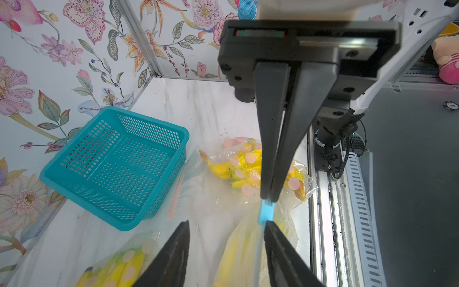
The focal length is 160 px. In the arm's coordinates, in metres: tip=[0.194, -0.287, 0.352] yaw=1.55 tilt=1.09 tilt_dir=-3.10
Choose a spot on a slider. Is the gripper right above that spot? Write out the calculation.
Slider: at (265, 212)
Going straight down, the gripper lands at: (245, 254)
Error right in the image ≈ 0.024 m
Error up in the image ≈ 0.009 m
Image right, in the arm's axes = (cos(yaw), sin(yaw)) = (cos(1.55), sin(1.55)) = (0.021, 1.000)
Image up, in the arm's axes = (-sin(yaw), cos(yaw)) = (-1.000, 0.021)
Move = error right · image right + error up · image up = 0.024 · (0.021, 1.000) + 0.009 · (-1.000, 0.021) = (-0.008, 0.024) m
Target = tip + move = (0.194, -0.287) + (-0.008, 0.024) = (0.186, -0.263) m
Distance to move = √((-0.008)² + 0.024²) = 0.025 m
Lined up (within 0.02 m)? 0.025 ≥ 0.02, so no
